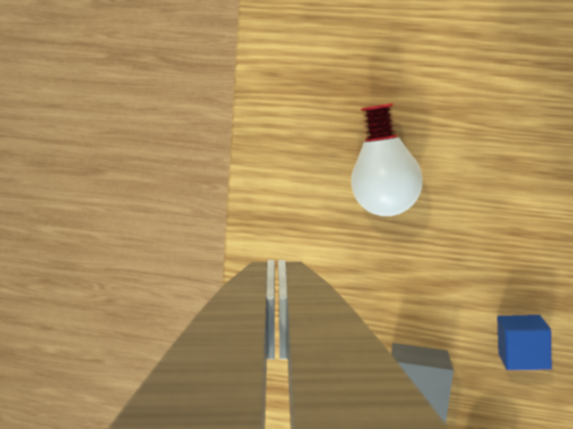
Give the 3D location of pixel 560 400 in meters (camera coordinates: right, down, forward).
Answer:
(0.229, 0.156, 0.478)

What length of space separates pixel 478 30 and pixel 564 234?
0.174 meters

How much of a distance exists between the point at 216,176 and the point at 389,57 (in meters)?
0.812

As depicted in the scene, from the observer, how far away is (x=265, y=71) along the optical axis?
46.6 cm

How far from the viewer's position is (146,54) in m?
1.200

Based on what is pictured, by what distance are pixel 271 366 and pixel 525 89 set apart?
31.5cm

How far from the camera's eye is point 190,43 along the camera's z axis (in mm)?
1181

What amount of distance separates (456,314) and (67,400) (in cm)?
119.8

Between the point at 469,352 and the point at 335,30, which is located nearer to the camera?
the point at 335,30

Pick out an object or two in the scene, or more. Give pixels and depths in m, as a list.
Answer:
- bulb [385, 167]: 0.415 m
- block [524, 342]: 0.440 m

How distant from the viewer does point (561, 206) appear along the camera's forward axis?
1.474 feet

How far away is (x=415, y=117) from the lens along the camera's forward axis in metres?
0.454

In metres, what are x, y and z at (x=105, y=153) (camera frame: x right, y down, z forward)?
(-0.403, -0.136, 1.255)

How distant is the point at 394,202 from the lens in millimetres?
419

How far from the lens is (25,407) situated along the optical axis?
141.2 centimetres

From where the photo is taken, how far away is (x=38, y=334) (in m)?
1.367
